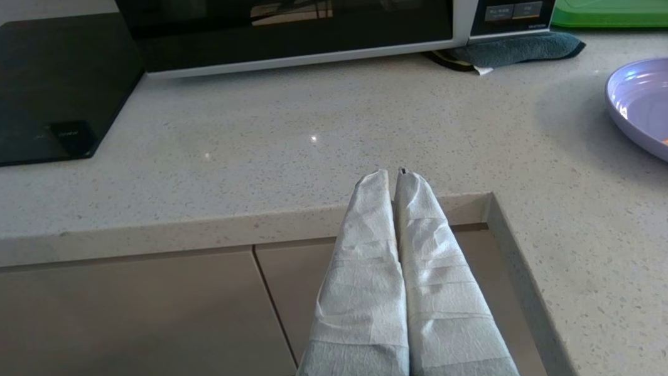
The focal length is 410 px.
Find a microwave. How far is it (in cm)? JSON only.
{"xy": [211, 25], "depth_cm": 43.9}
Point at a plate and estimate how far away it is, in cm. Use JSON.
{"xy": [657, 88], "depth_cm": 41.7}
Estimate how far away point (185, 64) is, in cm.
46.5
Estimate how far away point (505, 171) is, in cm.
35.3
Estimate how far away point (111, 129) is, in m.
0.444
